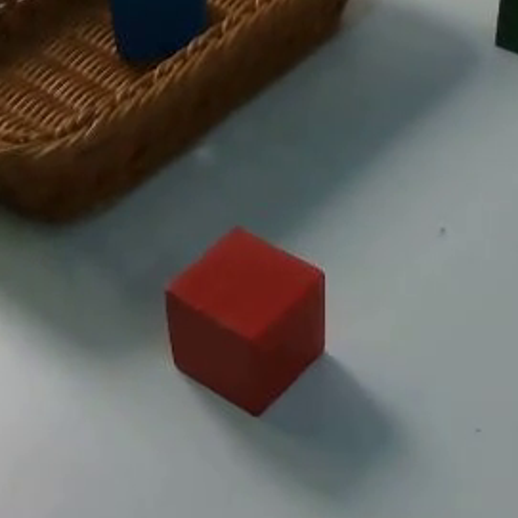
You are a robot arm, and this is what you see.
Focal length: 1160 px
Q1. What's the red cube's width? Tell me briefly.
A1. The span of the red cube from edge to edge is 7.2 centimetres.

